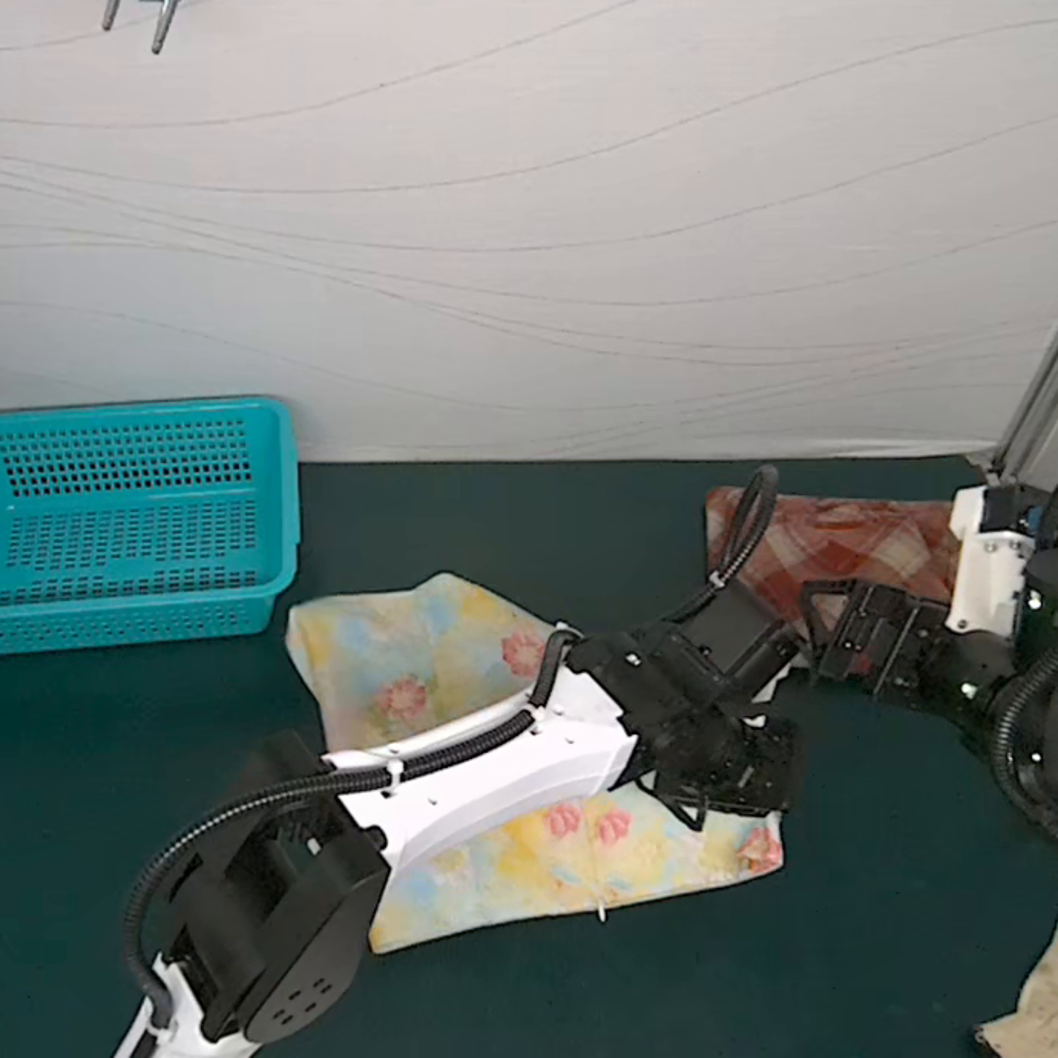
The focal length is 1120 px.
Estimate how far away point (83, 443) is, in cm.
116.2
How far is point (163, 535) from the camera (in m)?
1.175
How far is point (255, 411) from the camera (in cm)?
114.9
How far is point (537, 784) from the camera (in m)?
0.594
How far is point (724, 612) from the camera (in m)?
0.699
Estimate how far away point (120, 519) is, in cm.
118.8
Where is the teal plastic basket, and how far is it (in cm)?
(164, 526), 118.1 cm
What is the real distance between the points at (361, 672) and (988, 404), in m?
0.746
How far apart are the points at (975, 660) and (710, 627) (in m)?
0.151
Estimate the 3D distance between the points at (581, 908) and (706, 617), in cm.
32.1
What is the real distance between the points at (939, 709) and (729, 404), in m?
0.633
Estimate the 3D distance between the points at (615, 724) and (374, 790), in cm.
15.3
